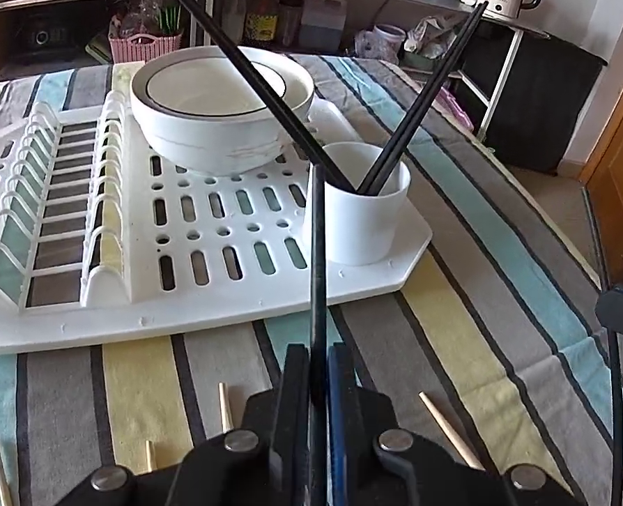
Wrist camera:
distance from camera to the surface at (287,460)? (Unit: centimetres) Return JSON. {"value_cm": 7.6}
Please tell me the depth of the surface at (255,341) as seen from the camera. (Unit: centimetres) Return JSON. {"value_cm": 25.5}
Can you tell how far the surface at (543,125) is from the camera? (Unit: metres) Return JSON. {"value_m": 1.739}
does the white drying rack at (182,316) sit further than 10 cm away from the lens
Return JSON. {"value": true}
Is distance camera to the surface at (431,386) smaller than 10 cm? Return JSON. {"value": false}
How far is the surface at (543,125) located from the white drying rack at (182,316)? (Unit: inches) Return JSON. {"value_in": 78.5}
